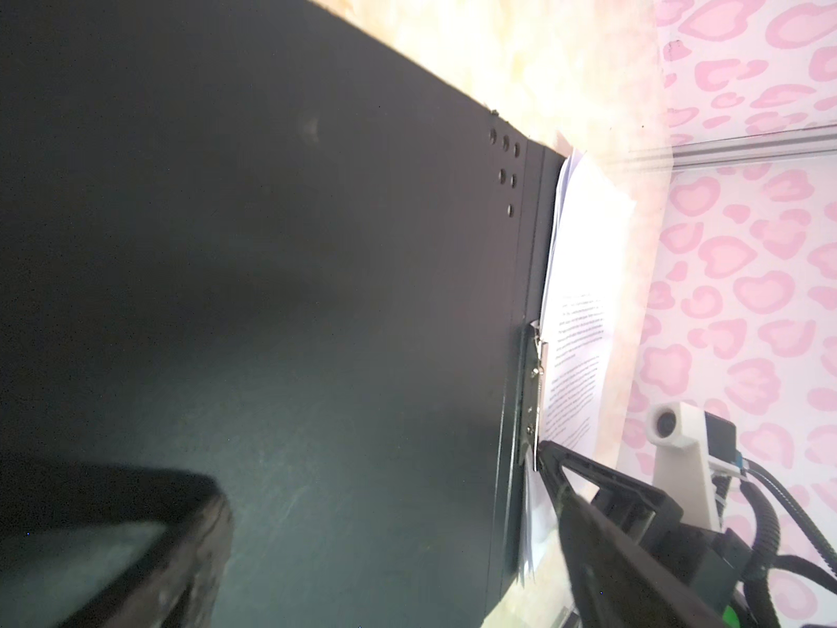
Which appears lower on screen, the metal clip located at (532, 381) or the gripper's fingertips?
the gripper's fingertips

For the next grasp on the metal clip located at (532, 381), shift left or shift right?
right

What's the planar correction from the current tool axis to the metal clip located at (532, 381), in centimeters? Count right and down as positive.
[10.2, 6.3]

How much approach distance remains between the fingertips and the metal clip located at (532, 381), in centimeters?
13.8

